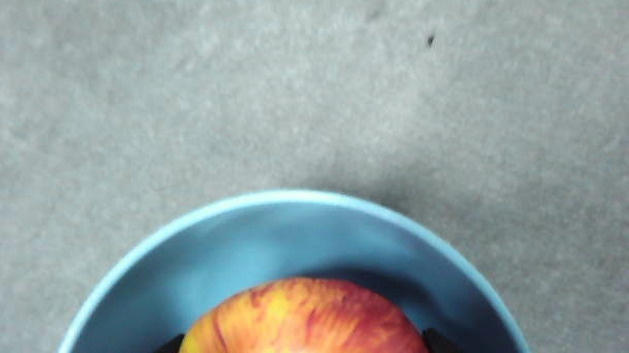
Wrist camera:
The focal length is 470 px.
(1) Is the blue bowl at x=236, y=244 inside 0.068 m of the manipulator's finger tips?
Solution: yes
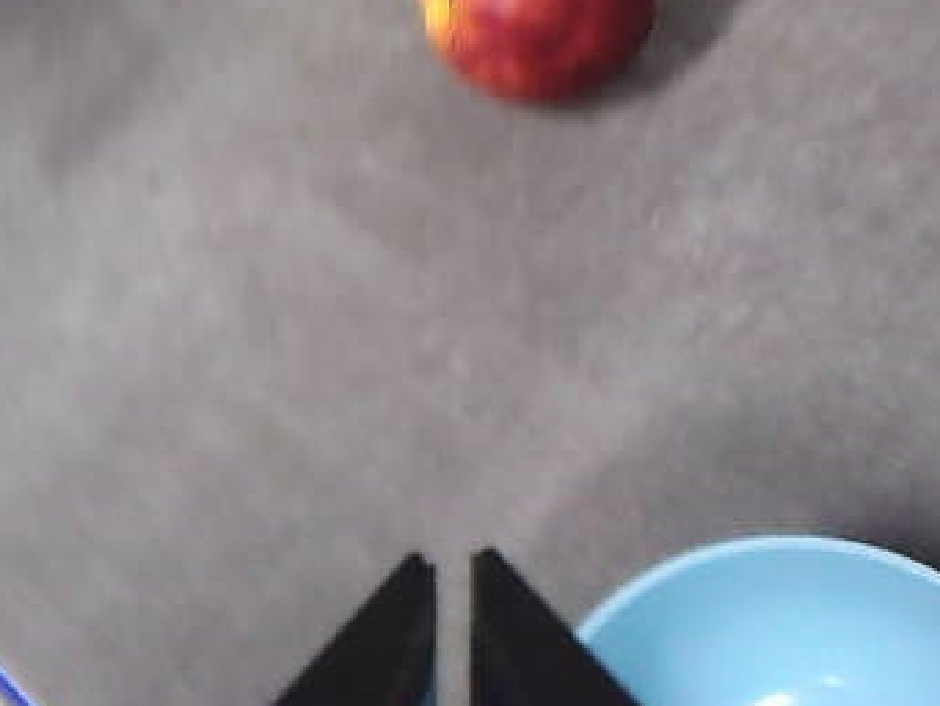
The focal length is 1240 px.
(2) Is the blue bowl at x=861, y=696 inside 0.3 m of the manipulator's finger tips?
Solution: yes
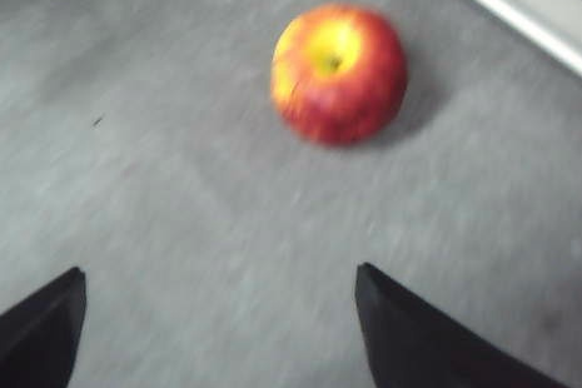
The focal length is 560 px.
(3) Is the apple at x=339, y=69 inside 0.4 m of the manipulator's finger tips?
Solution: yes
